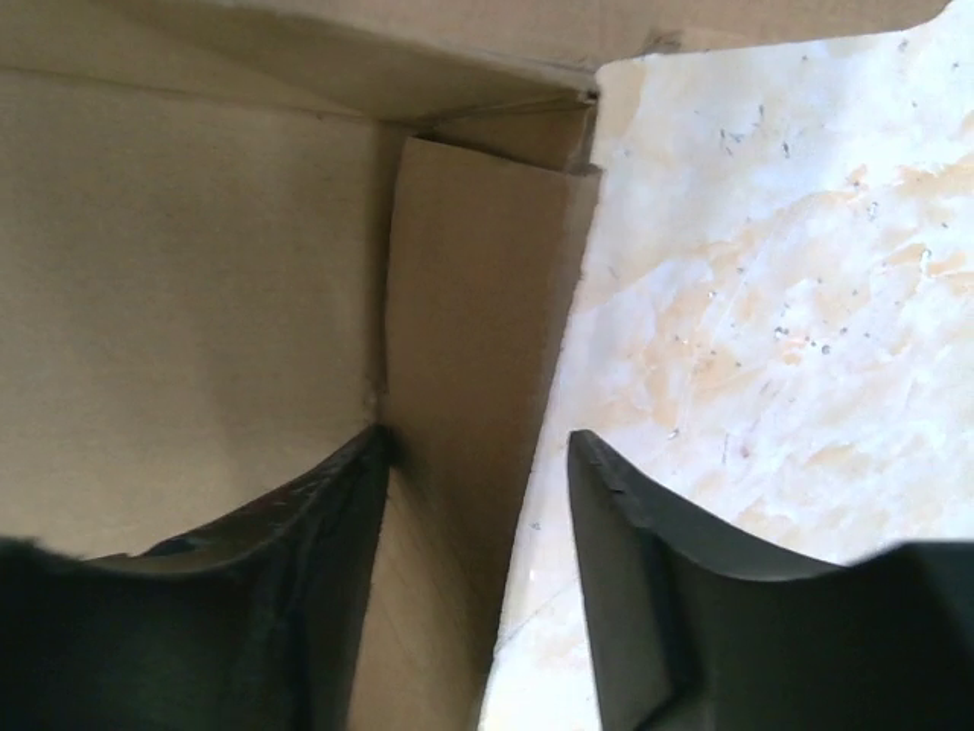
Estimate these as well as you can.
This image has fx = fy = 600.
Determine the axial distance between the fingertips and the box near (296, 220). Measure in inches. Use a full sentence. Looking down the gripper's axis, the fingertips are behind the box by 0.9 inches.
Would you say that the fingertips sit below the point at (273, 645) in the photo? No.
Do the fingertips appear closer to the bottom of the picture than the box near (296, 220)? Yes.
